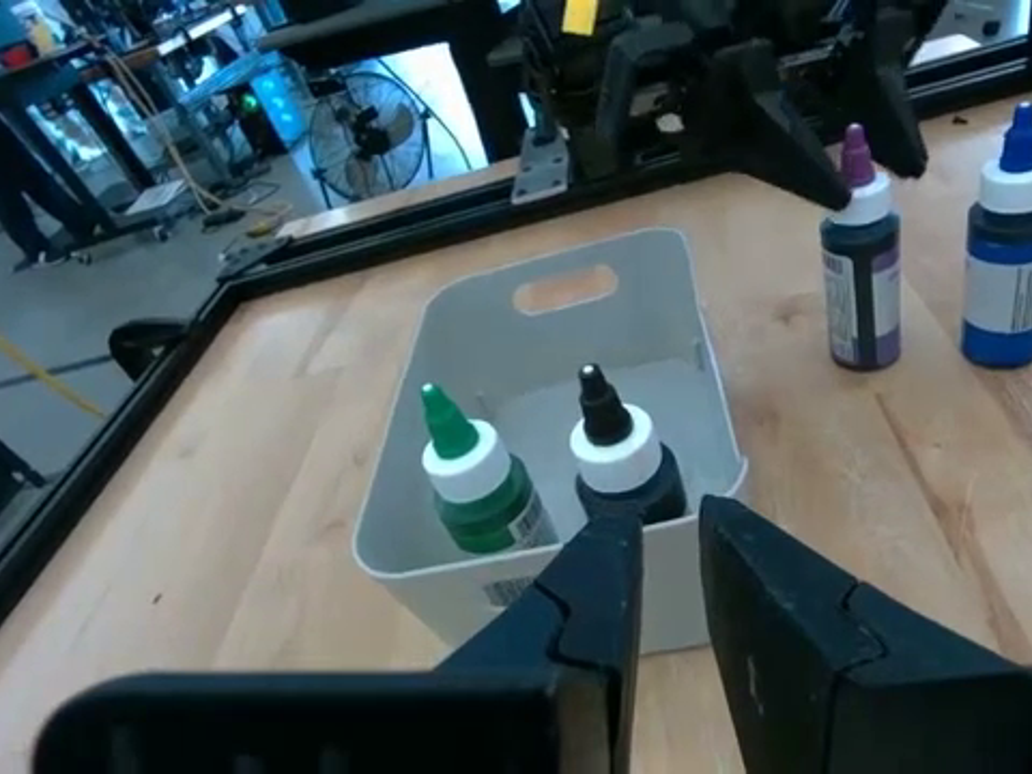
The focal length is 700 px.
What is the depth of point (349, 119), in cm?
308.6
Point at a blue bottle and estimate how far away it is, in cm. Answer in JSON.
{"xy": [1015, 213], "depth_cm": 27.9}
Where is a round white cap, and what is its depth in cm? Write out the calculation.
Pixel: (467, 476)
Edge pixels: (433, 483), (501, 445)
Size in pixels = √((501 − 433)² + (483 − 445)²) = 78 px
True size ≈ 2.5 cm
Depth = focal length × true size ÷ size in pixels = 700 × 2.5 ÷ 78 = 22.4 cm
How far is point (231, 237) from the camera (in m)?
3.37
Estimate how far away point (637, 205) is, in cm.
57.0
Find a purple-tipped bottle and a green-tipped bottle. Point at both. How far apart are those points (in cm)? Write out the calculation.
Purple-tipped bottle: pixel (863, 226), depth ≈ 30.5 cm
Green-tipped bottle: pixel (495, 519), depth ≈ 23.5 cm
Gap across the image ≈ 19.0 cm
Depth gap = 30.5 − 23.5 = 7.0 cm
Distance = √(gap across the image² + depth gap²) = √(19.0² + 7.0²) = 20.2 cm
